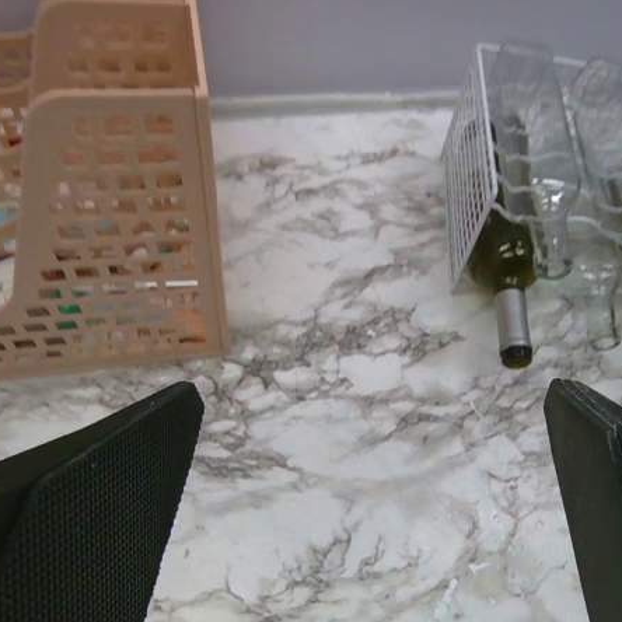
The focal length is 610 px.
Tell me which way, left or right, the TCP should go for the black cap at (517, 355).
Right, judging by the image.
What is the Euclidean distance from the gripper fingertips to the peach perforated plastic organizer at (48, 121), in millimeters?
255 mm away.
So is the bottle at (502, 266) left of the fingers, or right of them?
Right.
